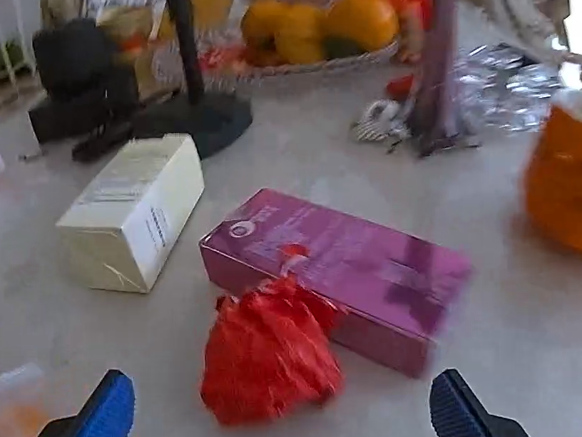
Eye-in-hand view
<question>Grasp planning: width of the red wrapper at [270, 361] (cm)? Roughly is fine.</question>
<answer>About 5 cm.</answer>
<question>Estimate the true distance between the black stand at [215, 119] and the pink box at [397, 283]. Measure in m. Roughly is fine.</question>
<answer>About 0.24 m.</answer>
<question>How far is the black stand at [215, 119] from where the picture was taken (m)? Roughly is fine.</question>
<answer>About 0.35 m.</answer>
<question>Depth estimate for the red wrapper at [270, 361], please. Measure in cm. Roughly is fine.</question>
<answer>About 15 cm.</answer>
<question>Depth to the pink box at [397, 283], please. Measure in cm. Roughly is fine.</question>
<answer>About 18 cm.</answer>
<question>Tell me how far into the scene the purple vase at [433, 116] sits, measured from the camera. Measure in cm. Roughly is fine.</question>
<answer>About 32 cm.</answer>
